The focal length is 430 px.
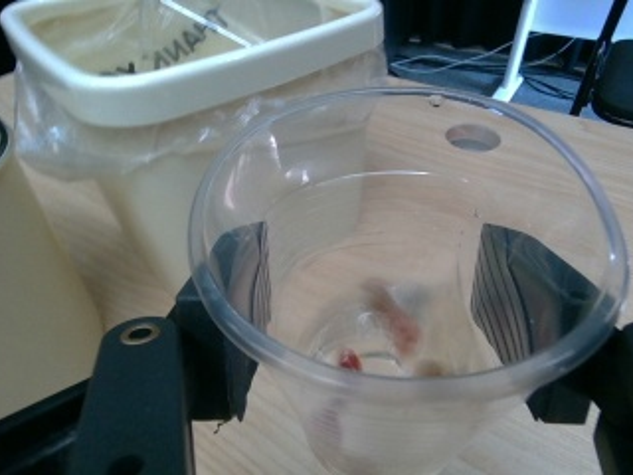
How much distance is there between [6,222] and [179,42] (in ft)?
0.647

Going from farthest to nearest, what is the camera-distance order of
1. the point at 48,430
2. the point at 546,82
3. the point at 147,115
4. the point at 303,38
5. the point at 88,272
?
the point at 546,82
the point at 88,272
the point at 303,38
the point at 147,115
the point at 48,430

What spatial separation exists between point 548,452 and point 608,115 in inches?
32.36

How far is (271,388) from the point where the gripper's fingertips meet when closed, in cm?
14.0

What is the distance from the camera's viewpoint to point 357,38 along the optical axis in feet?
0.667

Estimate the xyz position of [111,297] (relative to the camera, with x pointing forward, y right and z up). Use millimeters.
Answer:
(278, -130, -39)

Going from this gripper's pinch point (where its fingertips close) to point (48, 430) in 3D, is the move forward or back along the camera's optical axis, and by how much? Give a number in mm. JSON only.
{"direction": "back", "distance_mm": 47}

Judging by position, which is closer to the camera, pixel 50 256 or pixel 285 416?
pixel 50 256

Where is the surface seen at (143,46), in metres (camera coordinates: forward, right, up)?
(0.285, -0.114, 0.126)

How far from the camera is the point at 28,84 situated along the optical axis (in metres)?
0.223

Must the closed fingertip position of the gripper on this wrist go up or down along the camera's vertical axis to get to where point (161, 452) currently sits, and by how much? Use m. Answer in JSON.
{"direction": "down", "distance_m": 0.018}

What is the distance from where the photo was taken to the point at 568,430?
0.658ft

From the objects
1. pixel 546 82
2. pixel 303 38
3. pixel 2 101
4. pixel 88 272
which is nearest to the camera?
pixel 303 38

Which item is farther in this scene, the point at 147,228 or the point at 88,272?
the point at 88,272

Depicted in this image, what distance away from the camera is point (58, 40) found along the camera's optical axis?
9.97 inches

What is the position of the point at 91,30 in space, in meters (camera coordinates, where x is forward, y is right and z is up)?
(0.262, -0.135, 0.125)

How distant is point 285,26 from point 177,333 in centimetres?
26.5

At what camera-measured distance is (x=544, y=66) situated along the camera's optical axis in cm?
181.7

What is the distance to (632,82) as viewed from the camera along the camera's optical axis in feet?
2.662

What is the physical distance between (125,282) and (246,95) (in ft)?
0.560

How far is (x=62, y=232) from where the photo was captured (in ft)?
1.065

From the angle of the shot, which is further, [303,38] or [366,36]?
[366,36]

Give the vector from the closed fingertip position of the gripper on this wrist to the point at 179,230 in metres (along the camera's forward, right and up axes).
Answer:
(0.096, -0.078, 0.010)

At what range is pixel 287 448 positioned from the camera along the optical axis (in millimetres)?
205

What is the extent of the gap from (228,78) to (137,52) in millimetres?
155

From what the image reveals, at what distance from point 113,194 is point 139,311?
0.085 metres

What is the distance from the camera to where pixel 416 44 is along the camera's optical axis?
205.6 cm
